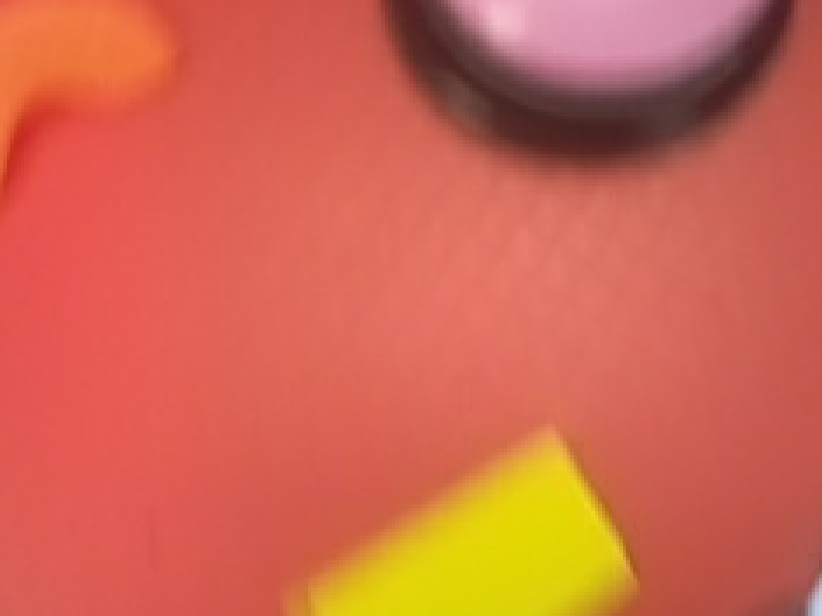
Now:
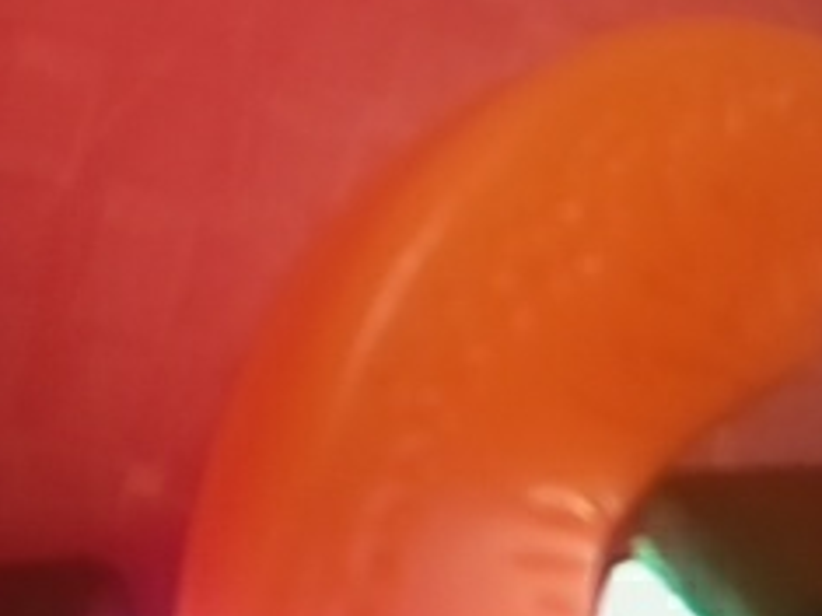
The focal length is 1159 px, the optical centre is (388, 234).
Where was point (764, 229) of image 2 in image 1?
[155, 39]
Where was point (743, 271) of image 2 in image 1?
[145, 46]
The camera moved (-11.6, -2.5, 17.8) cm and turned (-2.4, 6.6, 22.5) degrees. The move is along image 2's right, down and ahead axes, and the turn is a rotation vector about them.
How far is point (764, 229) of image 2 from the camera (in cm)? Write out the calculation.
Same point in image 1: (155, 39)
Lens distortion: small
Corrected for the turn = (155, 39) rotated by (2.4, -6.6, -22.5) degrees = (-56, 118)
Shift in x = -56 − 764 = -820 px
Pixels from centre = -56 − 388 = -444 px
Depth = (focal length × move right − pixels from centre × move ahead) ÷ shift = (1159 × (-11.6) − (-444) × 17.8) ÷ (-820) = (-13444.4 − (-7903.2)) ÷ (-820) = -5541.2 ÷ (-820) = 6.8 cm
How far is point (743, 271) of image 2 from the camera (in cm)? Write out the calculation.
Same point in image 1: (145, 46)
Lens distortion: small
Corrected for the turn = (145, 46) rotated by (2.4, -6.6, -22.5) degrees = (-63, 128)
Shift in x = -63 − 743 = -806 px
Pixels from centre = -63 − 388 = -451 px
Depth = (focal length × move right − pixels from centre × move ahead) ÷ shift = (1159 × (-11.6) − (-451) × 17.8) ÷ (-806) = (-13444.4 − (-8027.8)) ÷ (-806) = -5416.6 ÷ (-806) = 6.7 cm
